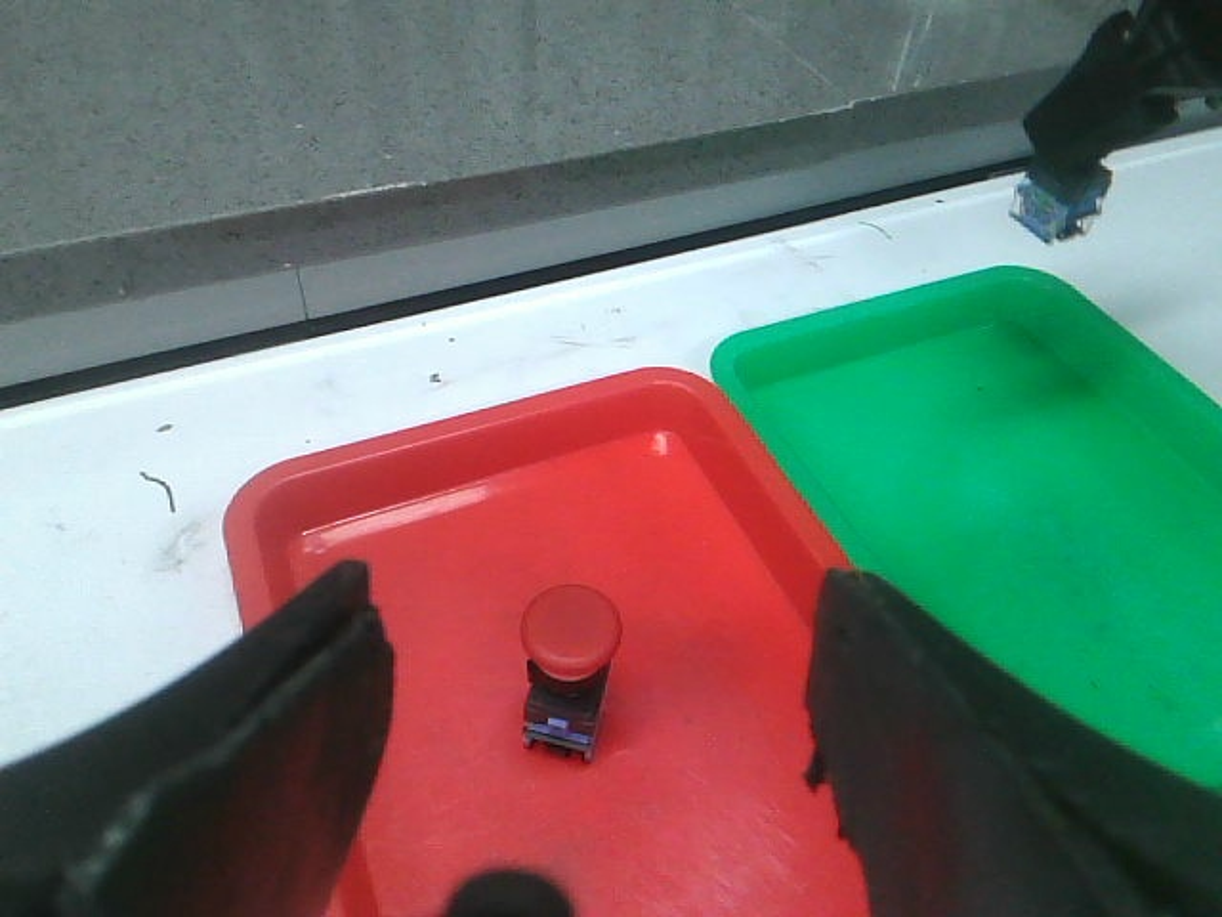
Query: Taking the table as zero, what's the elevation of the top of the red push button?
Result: Its top is 7.5cm up.
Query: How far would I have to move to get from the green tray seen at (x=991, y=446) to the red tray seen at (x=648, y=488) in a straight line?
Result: Best guess: 20.2cm.
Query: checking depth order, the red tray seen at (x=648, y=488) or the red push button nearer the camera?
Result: The red push button, it seems.
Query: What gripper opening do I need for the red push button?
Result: 3.7cm, roughly.
